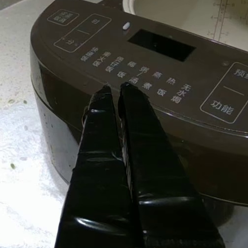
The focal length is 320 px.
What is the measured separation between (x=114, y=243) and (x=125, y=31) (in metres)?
0.171

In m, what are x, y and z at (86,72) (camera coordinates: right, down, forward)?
(-0.024, -0.032, 0.195)

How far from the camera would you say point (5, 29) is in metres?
0.596

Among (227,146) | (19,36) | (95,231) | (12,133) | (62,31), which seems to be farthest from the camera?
(19,36)

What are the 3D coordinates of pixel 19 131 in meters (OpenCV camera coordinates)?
(-0.137, 0.010, 0.402)

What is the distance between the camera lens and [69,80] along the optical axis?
195 mm

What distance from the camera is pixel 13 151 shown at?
1.247 feet

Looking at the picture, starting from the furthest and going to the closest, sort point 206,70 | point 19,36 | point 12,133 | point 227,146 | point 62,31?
1. point 19,36
2. point 12,133
3. point 62,31
4. point 206,70
5. point 227,146

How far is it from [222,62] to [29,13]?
55.7cm

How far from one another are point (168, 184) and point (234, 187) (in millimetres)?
95

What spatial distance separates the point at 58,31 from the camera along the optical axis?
0.732 ft

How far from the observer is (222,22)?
1.415 ft

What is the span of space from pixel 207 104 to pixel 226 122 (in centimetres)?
1.5

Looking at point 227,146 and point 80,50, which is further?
point 80,50

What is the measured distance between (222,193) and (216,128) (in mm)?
36

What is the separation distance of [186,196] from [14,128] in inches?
14.23

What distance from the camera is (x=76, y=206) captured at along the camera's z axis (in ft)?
0.264

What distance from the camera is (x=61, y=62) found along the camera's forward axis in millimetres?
203

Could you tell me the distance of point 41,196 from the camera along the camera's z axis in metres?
0.339

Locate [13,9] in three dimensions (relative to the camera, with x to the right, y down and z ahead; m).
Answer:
(-0.238, -0.246, 0.654)

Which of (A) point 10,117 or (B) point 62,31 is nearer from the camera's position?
(B) point 62,31

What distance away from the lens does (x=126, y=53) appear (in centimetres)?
20.4

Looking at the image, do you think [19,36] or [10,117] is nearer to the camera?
[10,117]
